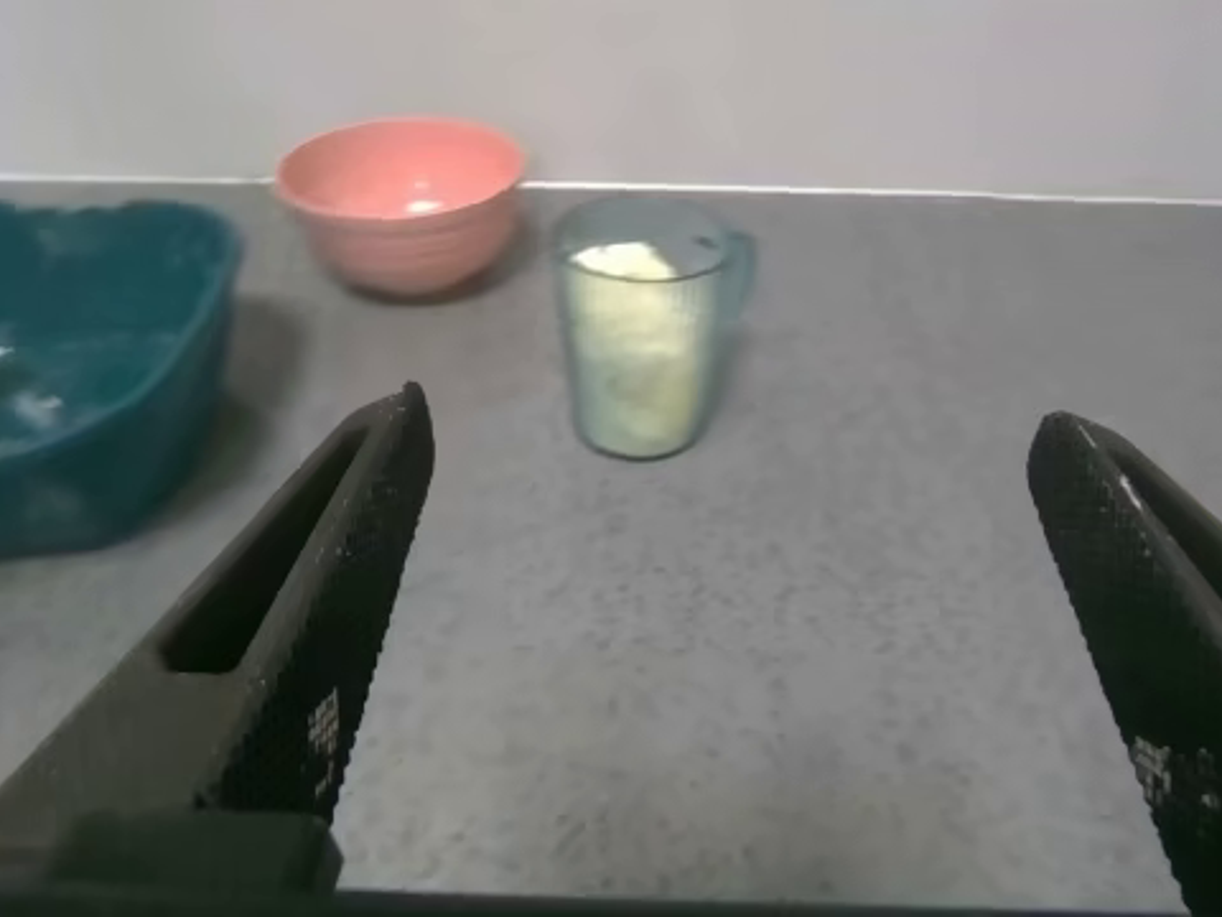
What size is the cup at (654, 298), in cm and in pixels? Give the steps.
Physical size: about 12.9 cm
Opposite edges: (654, 199), (654, 457)
Size in the image = 457 - 199 = 258 px
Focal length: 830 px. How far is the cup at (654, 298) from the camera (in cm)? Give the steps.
Distance from the camera = focal length * physical size / size in the image = 830 * 12.9 / 258 = 41.5 cm
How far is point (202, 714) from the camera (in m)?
0.07
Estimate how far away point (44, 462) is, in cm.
30.6
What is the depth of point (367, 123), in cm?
53.9
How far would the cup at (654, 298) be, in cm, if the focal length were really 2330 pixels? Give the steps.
Distance from the camera = focal length * physical size / size in the image = 2330 * 12.9 / 258 = 116.5 cm
